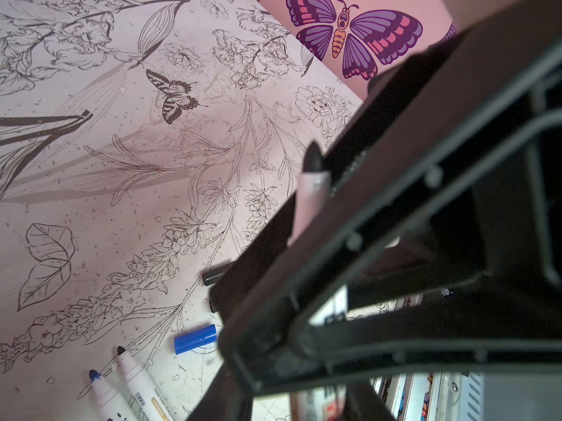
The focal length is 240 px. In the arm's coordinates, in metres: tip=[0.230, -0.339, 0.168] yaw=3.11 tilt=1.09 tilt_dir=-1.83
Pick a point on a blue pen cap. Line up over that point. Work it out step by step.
Blue pen cap: at (201, 336)
Spot straight below the gripper: (219, 358)
Offset right in the picture ≈ -0.019 m
Offset up in the picture ≈ 0.014 m
Picture right, in the arm's axes = (cos(yaw), sin(yaw)) = (cos(3.11), sin(3.11)) = (-1.000, 0.032)
Picture up, in the arm's axes = (-sin(yaw), cos(yaw)) = (-0.032, -1.000)
Move = offset right × picture right + offset up × picture up = -0.019 × (-1.000, 0.032) + 0.014 × (-0.032, -1.000) = (0.019, -0.015) m
Goal = tip + move = (0.230, -0.339) + (0.019, -0.015) = (0.249, -0.354) m
Length of the move = √(0.019² + (-0.015)²) = 0.024 m
Lined up before the move (within 0.02 m)? 0.024 ≥ 0.02, so no
